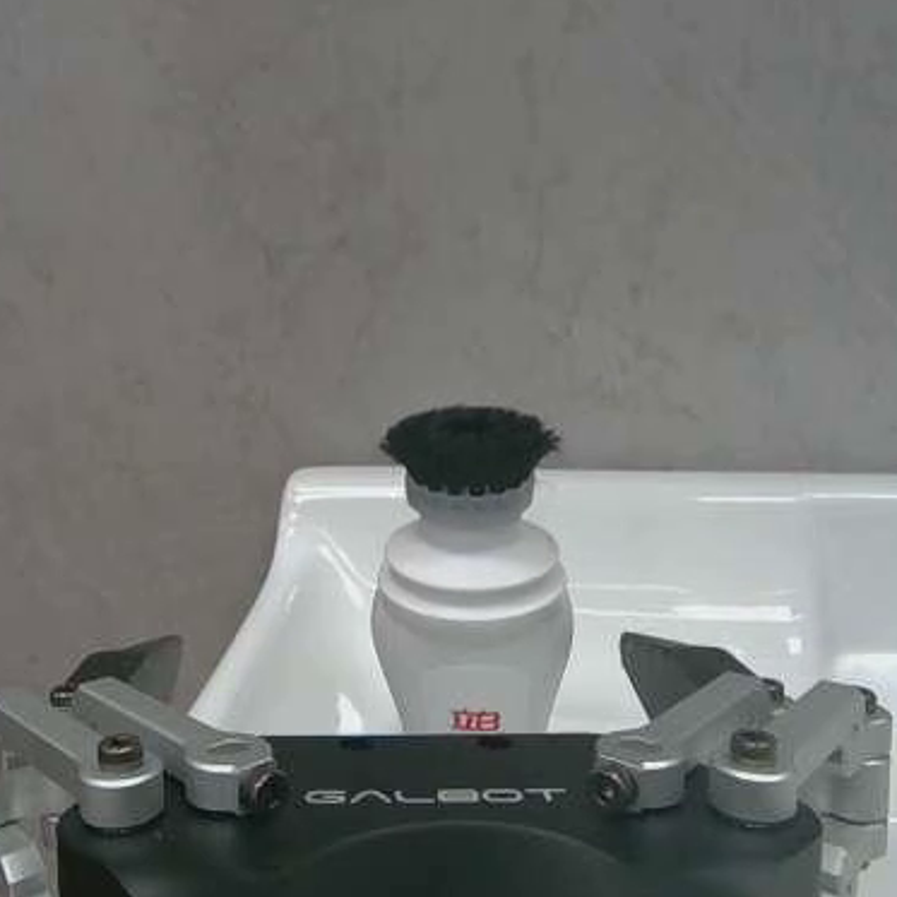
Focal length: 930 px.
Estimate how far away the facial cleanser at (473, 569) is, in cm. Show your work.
Real size ≈ 3.6 cm
Opposite edges: (381, 569), (563, 569)
Apparent size = 563 - 381 = 182 px
Depth = focal length · real size / apparent size = 930 · 3.6 / 182 = 18.4 cm
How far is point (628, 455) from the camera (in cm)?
36.9
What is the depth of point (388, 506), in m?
0.373
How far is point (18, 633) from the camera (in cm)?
44.2
